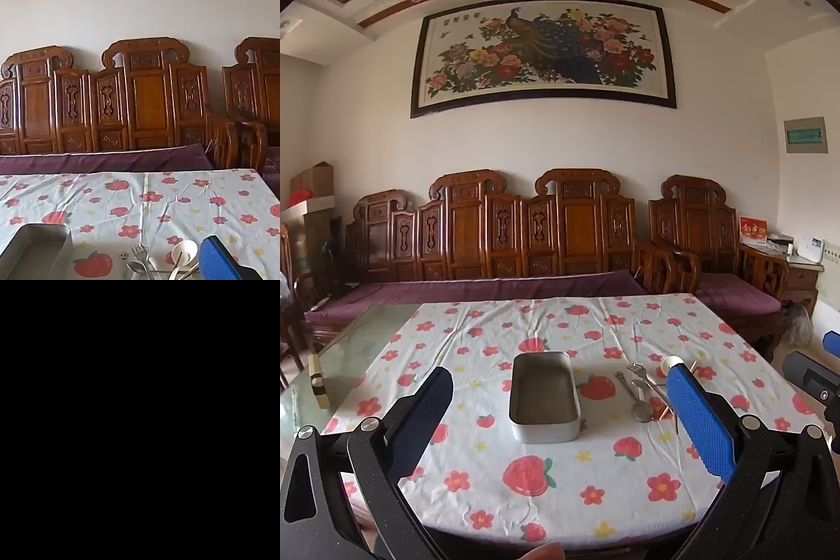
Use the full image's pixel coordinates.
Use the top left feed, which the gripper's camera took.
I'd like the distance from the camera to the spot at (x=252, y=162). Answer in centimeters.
110.0 cm
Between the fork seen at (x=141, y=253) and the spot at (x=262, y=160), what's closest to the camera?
The fork seen at (x=141, y=253)
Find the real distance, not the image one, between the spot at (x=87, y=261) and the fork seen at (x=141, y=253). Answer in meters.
0.116 m
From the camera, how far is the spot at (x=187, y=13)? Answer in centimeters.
151.9 cm
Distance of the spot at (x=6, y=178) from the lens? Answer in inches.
38.0 in
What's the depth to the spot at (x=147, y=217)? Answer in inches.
26.6 in
